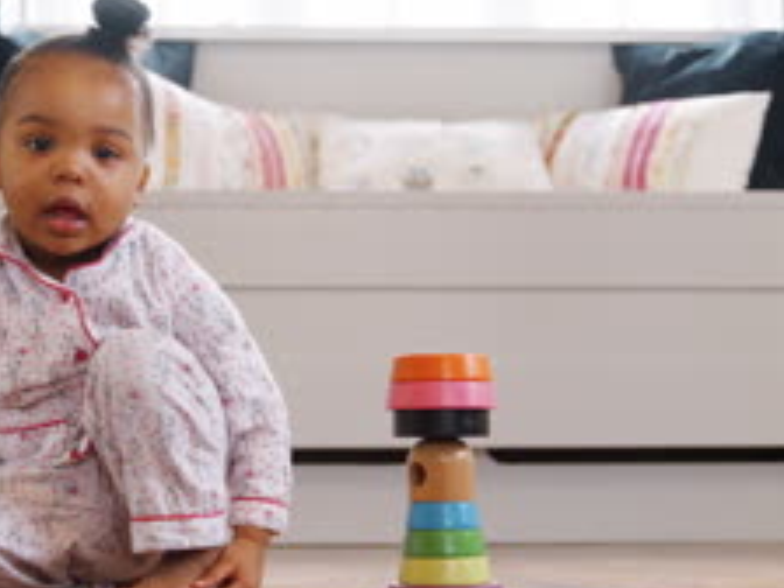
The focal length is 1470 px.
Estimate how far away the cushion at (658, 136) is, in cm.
249.8
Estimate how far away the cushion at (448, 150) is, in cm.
256.8
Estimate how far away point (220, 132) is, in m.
2.480
